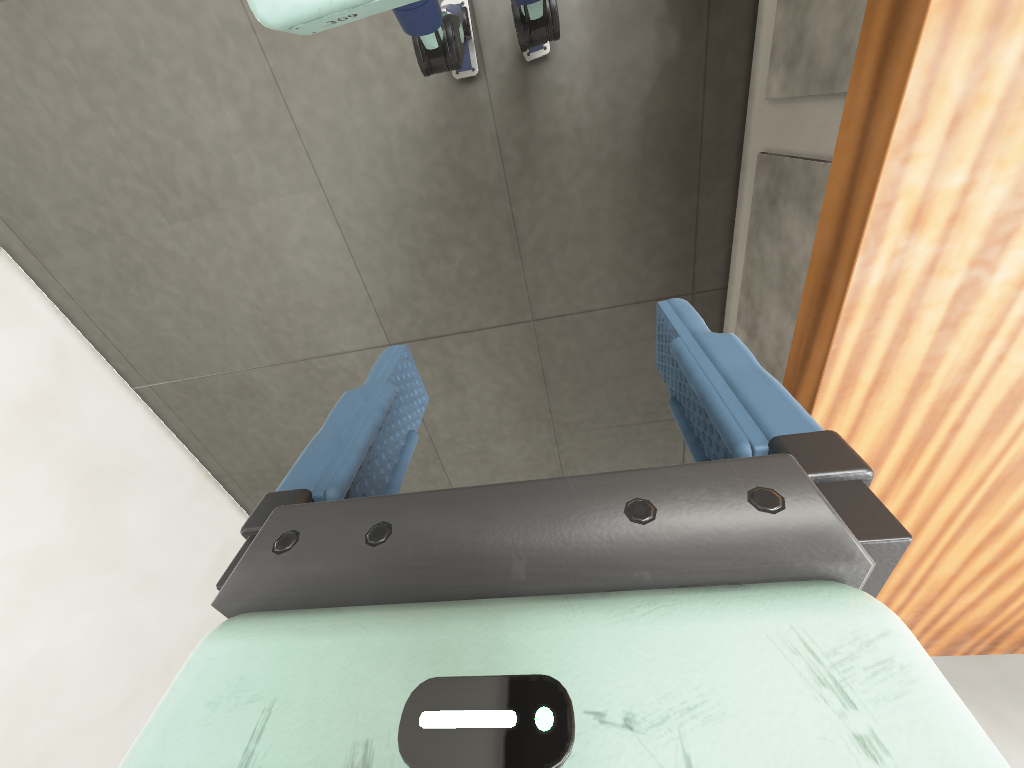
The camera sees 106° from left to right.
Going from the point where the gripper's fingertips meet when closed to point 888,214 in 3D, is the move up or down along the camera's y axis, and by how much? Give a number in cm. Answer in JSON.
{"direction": "up", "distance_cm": 16.9}

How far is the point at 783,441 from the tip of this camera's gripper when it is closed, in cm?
9.3

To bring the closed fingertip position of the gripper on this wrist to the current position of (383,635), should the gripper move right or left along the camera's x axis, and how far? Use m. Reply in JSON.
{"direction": "left", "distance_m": 0.025}

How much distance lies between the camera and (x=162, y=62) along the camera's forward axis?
1.10 m

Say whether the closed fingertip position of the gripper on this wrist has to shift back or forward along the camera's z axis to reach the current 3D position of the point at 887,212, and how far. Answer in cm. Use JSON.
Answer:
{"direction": "forward", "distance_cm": 25.5}

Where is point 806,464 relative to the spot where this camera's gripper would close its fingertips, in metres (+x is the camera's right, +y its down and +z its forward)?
(0.045, 0.026, -0.084)

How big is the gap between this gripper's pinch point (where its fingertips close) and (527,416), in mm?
1638

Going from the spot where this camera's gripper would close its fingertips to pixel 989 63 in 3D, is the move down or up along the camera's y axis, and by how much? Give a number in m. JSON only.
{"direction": "up", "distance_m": 0.270}

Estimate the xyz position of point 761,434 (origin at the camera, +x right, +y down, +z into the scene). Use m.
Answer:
(0.051, 0.010, 0.079)

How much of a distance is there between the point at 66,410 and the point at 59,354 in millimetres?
229

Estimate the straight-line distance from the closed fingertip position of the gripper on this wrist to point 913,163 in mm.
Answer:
499

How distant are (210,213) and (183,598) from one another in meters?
1.82

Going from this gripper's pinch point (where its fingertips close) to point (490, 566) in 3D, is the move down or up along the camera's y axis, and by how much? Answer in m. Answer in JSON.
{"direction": "down", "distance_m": 0.038}

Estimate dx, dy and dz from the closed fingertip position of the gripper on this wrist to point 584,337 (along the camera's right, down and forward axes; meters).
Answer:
(0.282, -0.175, 1.386)

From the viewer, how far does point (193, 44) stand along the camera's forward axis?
3.541 ft

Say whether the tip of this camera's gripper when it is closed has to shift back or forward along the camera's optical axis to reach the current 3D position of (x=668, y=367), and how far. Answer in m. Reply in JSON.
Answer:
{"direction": "back", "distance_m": 0.020}

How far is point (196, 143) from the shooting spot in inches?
47.90

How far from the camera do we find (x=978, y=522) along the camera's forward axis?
675 millimetres

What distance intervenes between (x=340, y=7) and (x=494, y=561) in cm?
53.0

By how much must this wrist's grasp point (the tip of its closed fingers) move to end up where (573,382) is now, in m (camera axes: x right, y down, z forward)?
(0.258, 0.005, 1.510)
